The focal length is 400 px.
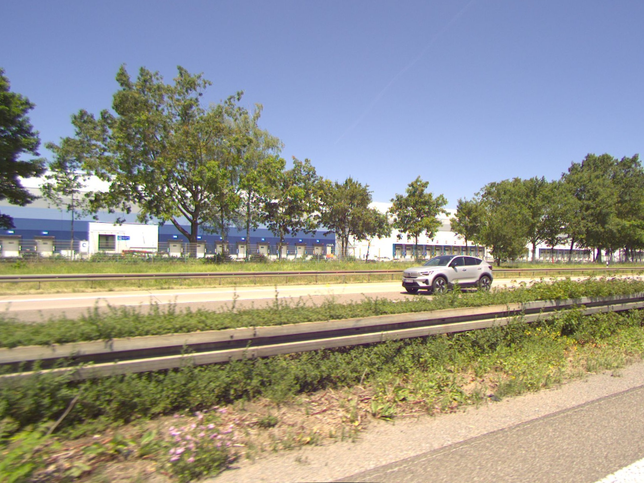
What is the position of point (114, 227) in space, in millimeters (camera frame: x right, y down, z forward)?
(-37364, -2358, 73598)

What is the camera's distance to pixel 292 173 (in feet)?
141

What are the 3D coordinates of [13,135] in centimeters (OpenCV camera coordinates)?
(-2263, -754, 3047)

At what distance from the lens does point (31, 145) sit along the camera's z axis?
104 feet

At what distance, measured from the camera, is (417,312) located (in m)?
4.80

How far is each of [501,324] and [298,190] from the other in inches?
1435

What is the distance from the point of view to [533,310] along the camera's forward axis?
226 inches

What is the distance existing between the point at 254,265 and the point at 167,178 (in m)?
14.2

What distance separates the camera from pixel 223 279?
80.9ft

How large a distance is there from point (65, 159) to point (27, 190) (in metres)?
3.80

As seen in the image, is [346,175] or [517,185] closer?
[346,175]

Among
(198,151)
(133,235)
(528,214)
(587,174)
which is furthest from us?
(133,235)

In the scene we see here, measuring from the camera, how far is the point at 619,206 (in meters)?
69.4

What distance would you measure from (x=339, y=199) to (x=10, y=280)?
96.8 feet

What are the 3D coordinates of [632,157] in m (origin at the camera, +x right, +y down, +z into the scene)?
(54.36, -14.08, 66.86)

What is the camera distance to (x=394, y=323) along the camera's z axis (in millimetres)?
4743

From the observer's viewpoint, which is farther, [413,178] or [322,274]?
[413,178]

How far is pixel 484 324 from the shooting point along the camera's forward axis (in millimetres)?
5376

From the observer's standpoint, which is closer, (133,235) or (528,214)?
(528,214)

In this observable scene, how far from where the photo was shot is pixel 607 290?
680cm

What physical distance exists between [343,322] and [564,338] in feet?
13.0

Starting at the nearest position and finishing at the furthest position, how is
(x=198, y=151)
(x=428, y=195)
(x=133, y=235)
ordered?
1. (x=198, y=151)
2. (x=428, y=195)
3. (x=133, y=235)

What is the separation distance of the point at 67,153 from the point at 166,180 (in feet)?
28.0
